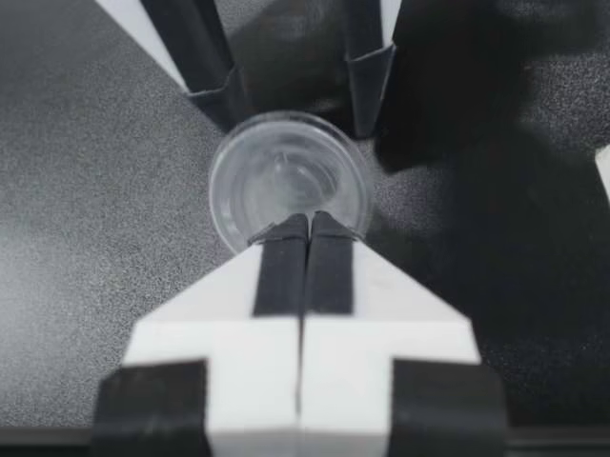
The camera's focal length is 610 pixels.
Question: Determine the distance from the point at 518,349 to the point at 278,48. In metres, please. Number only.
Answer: 0.136

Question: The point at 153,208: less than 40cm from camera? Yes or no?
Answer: Yes.

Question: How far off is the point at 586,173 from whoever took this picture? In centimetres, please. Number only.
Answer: 17.3

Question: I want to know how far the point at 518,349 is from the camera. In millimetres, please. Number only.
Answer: 168

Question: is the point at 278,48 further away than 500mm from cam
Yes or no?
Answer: No.

